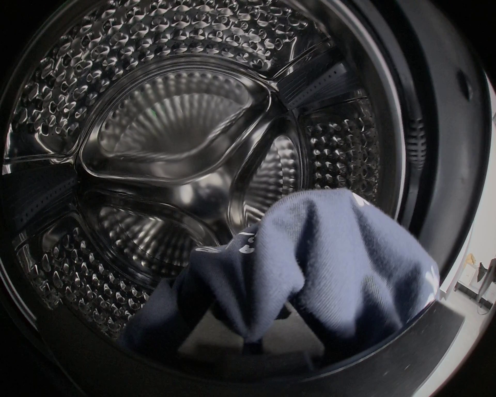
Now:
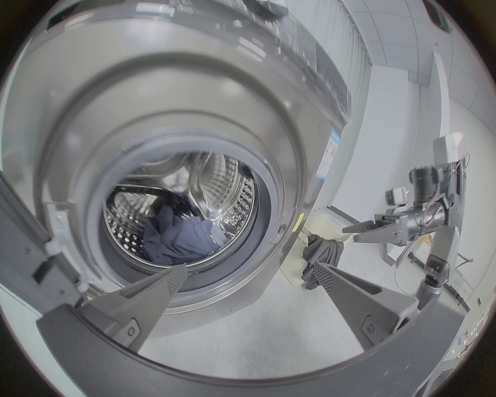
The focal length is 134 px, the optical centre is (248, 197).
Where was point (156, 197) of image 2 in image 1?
[165, 223]
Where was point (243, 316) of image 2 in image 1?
out of view
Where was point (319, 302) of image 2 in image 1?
out of view
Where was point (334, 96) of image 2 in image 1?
out of view
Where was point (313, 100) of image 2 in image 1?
out of view
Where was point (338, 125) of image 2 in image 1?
out of view
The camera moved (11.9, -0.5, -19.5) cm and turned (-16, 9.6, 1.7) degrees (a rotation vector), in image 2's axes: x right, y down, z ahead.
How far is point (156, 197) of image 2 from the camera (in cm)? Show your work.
Match in image 1: (165, 223)
Lens distortion: too large to triangulate
Estimated depth ≈ 38.9 cm
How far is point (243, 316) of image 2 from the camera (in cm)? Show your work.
Match in image 1: out of view, so can't triangulate
Estimated depth ≈ 45.5 cm
